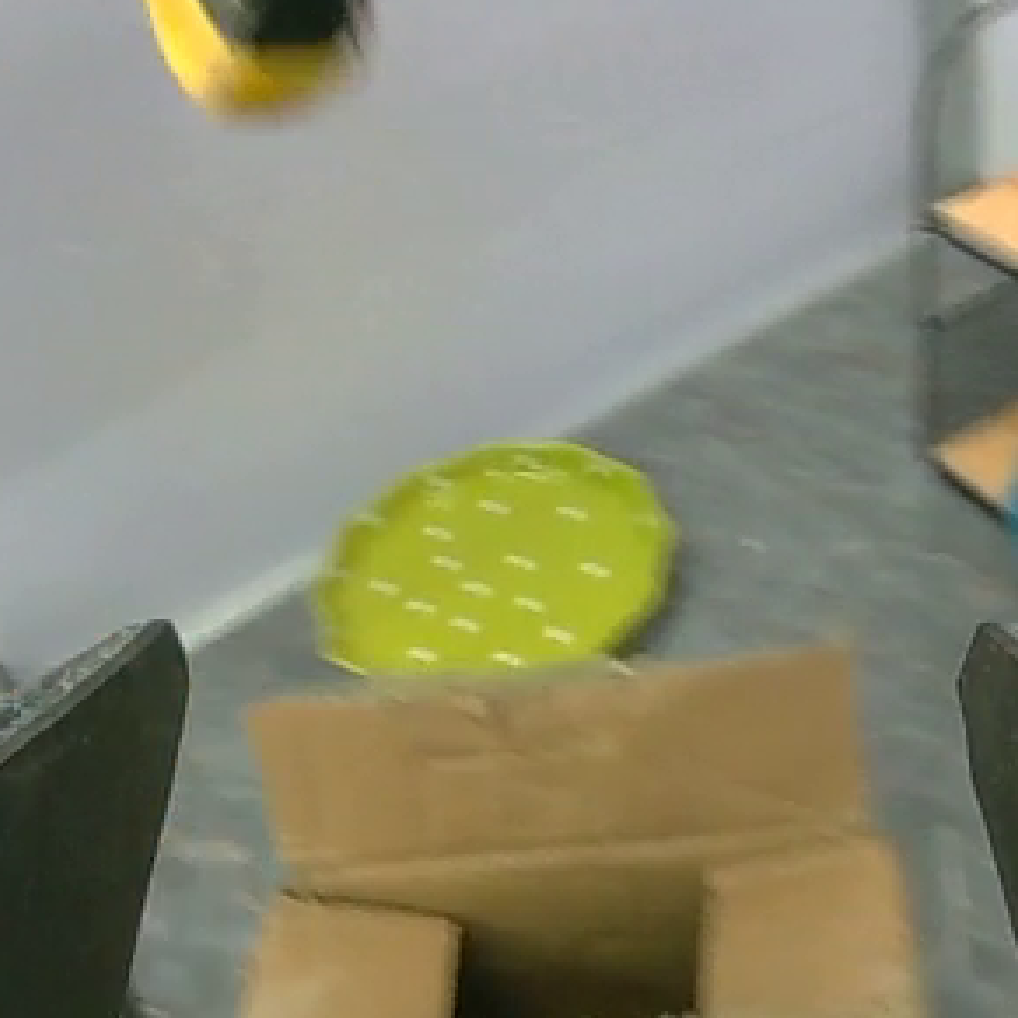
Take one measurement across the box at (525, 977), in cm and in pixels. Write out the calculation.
Actual size ~ 16.9 cm
Edge pixels: (246, 977), (918, 977)
Size in the image = 918 - 246 = 672 px
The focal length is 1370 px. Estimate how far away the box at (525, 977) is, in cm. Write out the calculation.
Depth = focal length * actual size / size in the image = 1370 * 16.9 / 672 = 34.5 cm
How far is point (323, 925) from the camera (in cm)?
36.6
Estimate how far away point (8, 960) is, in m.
0.10
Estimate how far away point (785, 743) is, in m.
0.34
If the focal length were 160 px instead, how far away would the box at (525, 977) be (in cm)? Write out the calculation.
Depth = focal length * actual size / size in the image = 160 * 16.9 / 672 = 4.0 cm
